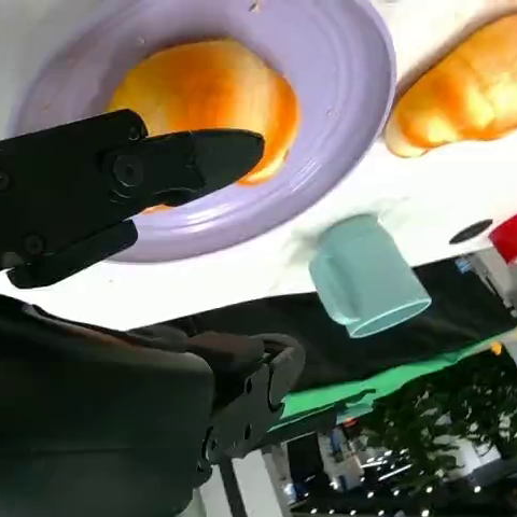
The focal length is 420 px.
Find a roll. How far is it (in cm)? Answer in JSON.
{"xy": [200, 102], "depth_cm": 16.1}
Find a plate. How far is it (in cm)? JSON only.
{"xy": [341, 65], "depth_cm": 20.5}
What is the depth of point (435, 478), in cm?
410.9
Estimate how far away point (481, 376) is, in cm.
390.1
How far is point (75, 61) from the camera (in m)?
0.170
